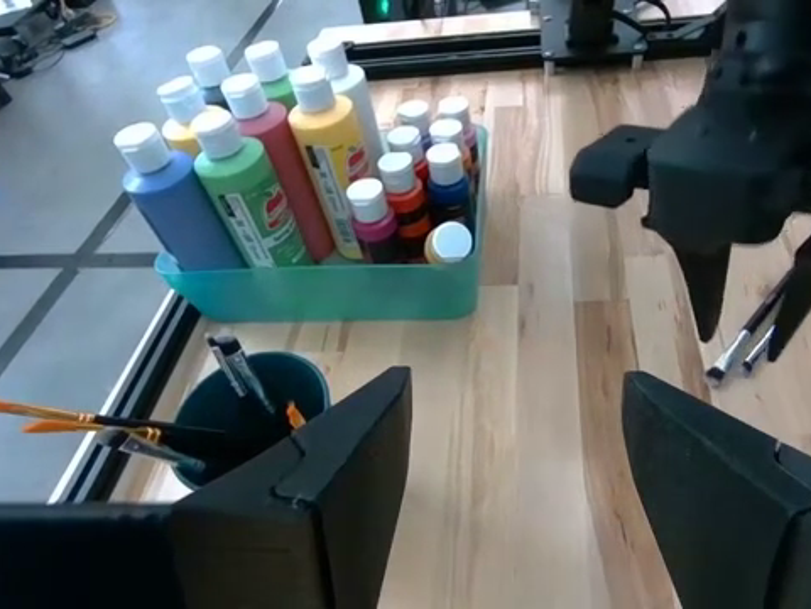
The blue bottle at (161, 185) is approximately 45 mm in width.
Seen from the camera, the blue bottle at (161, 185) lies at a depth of 366 mm.
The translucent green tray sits 425 mm from the camera.
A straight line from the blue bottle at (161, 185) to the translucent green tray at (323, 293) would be 132 mm long.
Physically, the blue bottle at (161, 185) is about 110 mm in length.
